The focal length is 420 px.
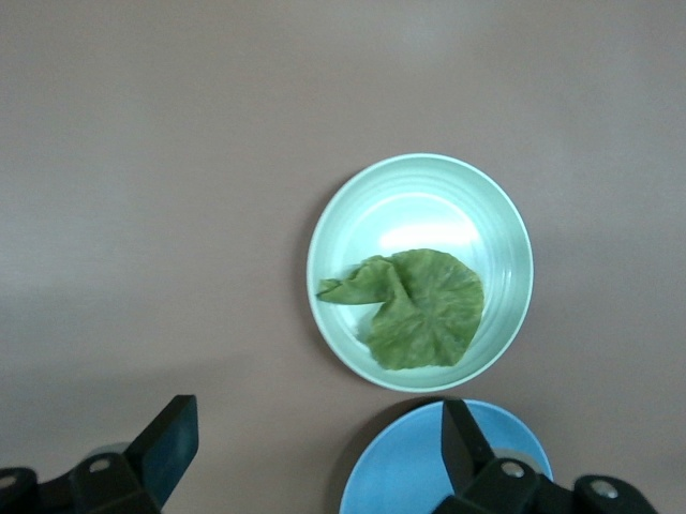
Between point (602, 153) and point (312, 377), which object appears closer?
point (312, 377)

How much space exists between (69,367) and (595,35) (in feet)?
1.82

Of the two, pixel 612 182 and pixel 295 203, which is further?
pixel 612 182

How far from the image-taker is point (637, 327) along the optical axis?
41.7 centimetres

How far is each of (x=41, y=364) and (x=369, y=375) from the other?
25.0 centimetres

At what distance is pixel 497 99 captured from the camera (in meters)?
0.38

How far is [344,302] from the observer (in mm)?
342

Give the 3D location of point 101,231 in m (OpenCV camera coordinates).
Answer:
(-0.189, -0.023, 0.318)

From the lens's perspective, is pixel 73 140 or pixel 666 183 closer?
pixel 73 140

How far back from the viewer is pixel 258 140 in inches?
13.46

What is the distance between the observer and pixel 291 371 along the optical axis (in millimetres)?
349

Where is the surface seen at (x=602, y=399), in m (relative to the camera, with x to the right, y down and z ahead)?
(0.255, 0.138, 0.409)

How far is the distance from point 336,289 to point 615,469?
1.127 feet

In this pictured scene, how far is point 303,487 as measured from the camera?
13.83 inches

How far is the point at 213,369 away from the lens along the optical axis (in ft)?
1.10

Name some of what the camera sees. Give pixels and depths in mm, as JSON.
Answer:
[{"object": "lettuce", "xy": [423, 305], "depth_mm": 354}]

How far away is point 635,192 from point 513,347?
203 mm

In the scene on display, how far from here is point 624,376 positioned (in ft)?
1.36
